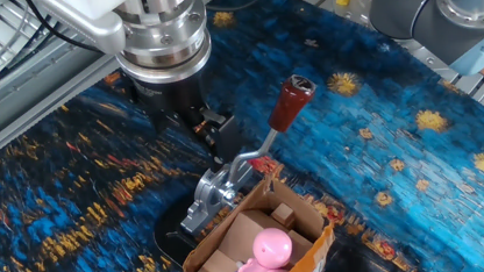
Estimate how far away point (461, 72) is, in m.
0.905
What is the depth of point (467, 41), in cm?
85.8
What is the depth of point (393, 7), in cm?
93.5
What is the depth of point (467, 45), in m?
0.863
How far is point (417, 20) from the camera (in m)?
0.911
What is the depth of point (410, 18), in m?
0.919
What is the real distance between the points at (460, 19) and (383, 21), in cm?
18.0
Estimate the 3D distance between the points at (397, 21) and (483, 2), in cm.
18.5
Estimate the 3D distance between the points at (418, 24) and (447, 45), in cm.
6.6
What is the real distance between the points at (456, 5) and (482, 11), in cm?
3.9
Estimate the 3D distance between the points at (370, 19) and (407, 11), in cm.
11.1
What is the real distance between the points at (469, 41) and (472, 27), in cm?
2.9
